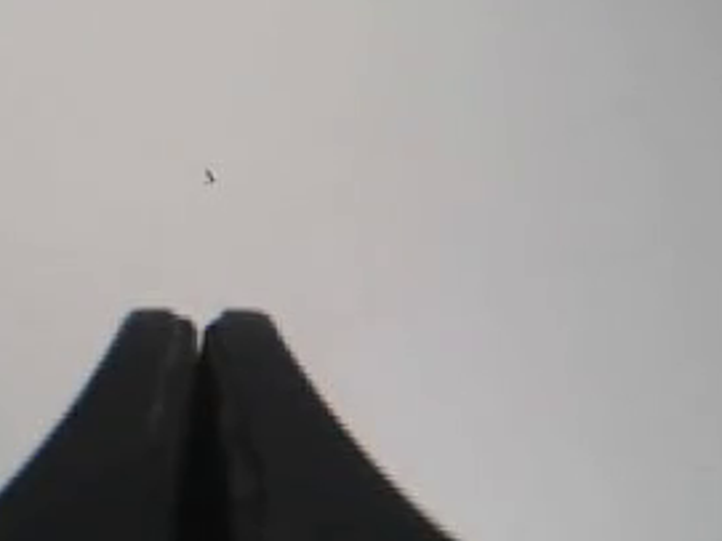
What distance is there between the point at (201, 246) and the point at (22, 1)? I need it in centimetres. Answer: The point at (201, 246) and the point at (22, 1) sit about 14.2 cm from each other.
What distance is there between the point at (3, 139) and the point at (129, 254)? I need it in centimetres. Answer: The point at (3, 139) and the point at (129, 254) sit about 6.3 cm from each other.
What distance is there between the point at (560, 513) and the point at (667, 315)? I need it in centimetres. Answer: The point at (560, 513) and the point at (667, 315) sit about 9.3 cm from each other.
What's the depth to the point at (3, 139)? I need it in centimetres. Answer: The scene depth at the point at (3, 139) is 40.3 cm.
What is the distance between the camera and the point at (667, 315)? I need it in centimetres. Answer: Relative to the camera, the point at (667, 315) sits at a depth of 41.9 cm.
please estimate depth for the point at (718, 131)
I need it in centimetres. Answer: The z-distance from the camera to the point at (718, 131) is 50.3 cm.
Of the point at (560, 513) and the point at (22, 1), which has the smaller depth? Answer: In the comparison between the point at (560, 513) and the point at (22, 1), the closer to the camera is the point at (560, 513).
